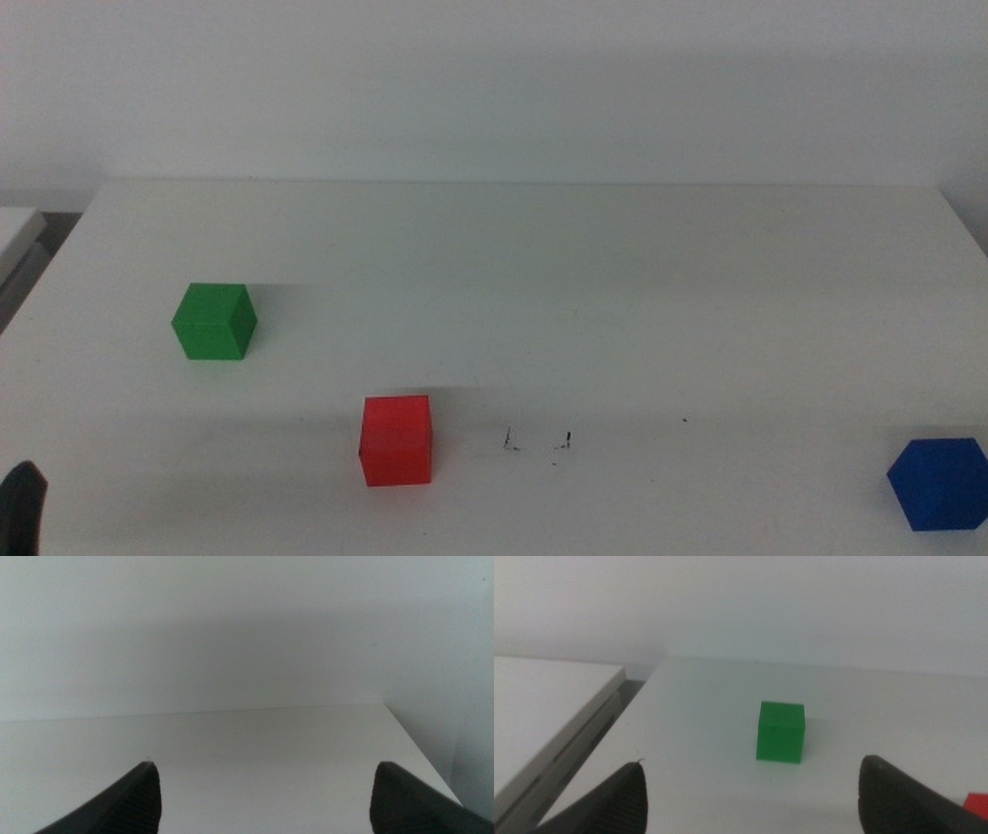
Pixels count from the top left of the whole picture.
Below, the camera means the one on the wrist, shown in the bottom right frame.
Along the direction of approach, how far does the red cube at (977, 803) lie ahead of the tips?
Something like 120 mm.

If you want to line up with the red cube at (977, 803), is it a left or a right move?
Looks like right.

